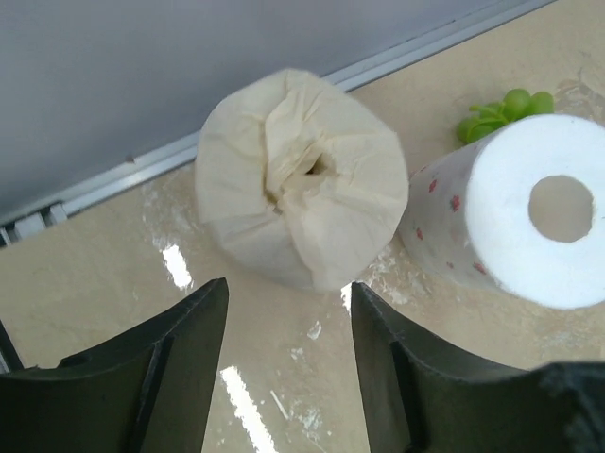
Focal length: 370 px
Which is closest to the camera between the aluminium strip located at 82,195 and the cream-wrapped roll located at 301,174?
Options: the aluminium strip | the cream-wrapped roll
the cream-wrapped roll
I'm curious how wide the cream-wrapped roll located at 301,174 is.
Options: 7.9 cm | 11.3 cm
11.3 cm
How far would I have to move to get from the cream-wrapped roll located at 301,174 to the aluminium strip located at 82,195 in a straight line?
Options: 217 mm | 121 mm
217 mm
